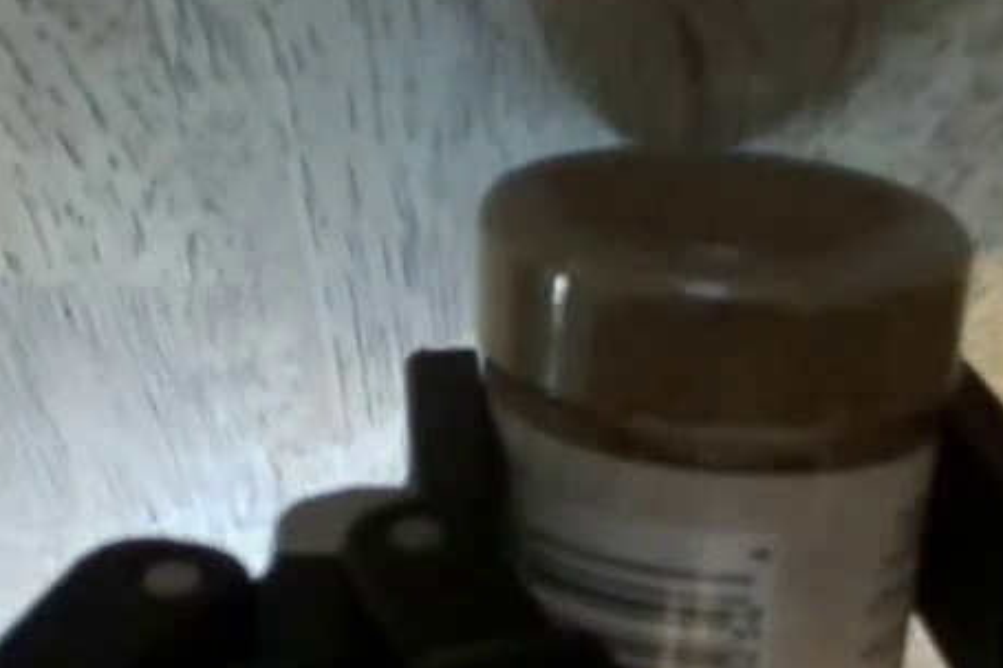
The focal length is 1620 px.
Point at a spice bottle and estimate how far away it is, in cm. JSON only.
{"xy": [717, 309], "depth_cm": 12.7}
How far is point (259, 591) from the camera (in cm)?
12.4
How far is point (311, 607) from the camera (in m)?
0.123
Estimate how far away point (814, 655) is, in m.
0.137
